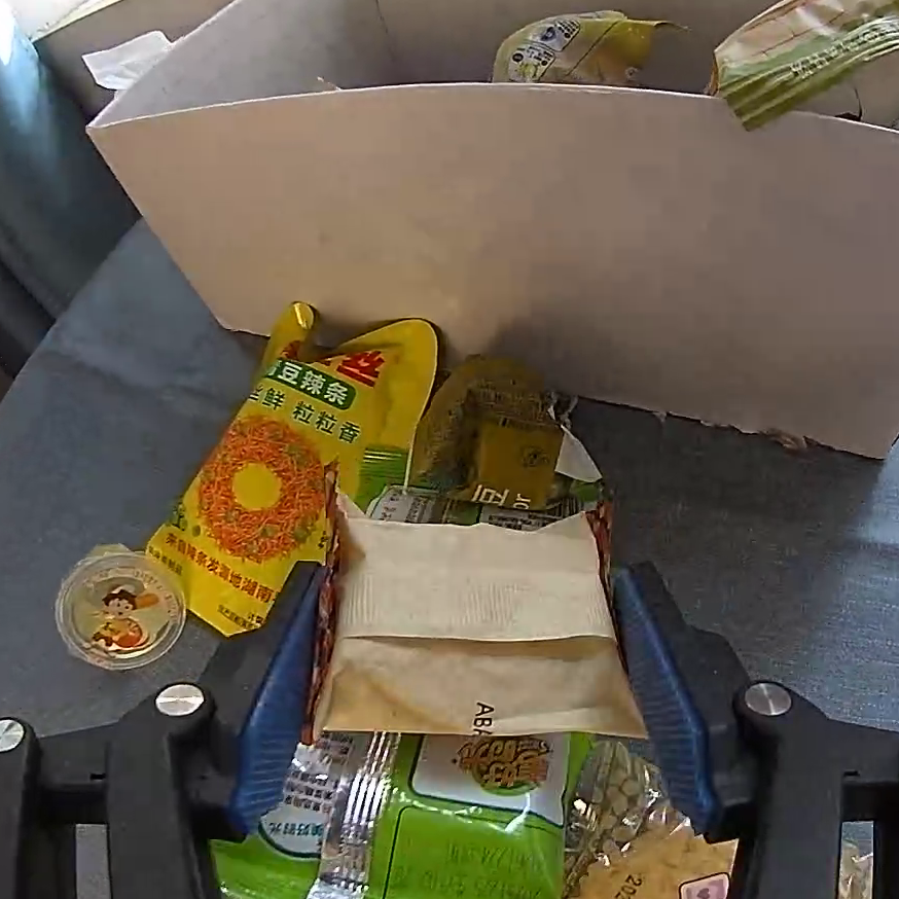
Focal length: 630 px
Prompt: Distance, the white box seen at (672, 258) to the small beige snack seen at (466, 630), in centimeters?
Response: 10.3 cm.

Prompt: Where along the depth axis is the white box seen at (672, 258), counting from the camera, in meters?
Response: 0.150 m.

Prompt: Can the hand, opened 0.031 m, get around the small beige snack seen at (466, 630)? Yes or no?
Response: No.

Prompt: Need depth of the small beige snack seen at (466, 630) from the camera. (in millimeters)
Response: 101 mm.

